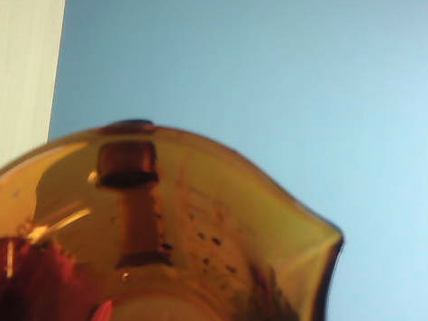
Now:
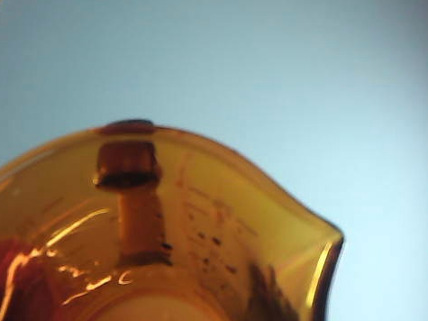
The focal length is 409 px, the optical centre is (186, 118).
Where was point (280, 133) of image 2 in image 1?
[374, 56]
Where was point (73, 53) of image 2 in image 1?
[143, 29]
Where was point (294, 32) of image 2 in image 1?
out of view
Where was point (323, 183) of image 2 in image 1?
out of view
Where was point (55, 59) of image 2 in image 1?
[128, 39]
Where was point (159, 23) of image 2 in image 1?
out of view
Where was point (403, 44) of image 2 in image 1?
out of view
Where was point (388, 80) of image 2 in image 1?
out of view
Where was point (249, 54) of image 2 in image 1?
out of view
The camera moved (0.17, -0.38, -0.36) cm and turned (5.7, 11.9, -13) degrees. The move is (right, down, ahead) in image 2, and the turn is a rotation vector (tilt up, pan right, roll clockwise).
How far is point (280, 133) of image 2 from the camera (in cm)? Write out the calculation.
Same point in image 1: (374, 56)
Lens distortion: small
Corrected for the turn = (374, 56) rotated by (-5.7, -11.9, 13) degrees = (283, 131)
Disparity in x = 283 - 280 = 3 px, too small to triangulate
Depth by eye ≈ 68.9 cm
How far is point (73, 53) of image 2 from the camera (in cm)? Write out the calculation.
Same point in image 1: (143, 29)
Lens distortion: small
Corrected for the turn = (143, 29) rotated by (-5.7, -11.9, 13) degrees = (74, 51)
Disparity in y = 51 - 53 = -2 px, too small to triangulate
Depth by eye ≈ 66.1 cm
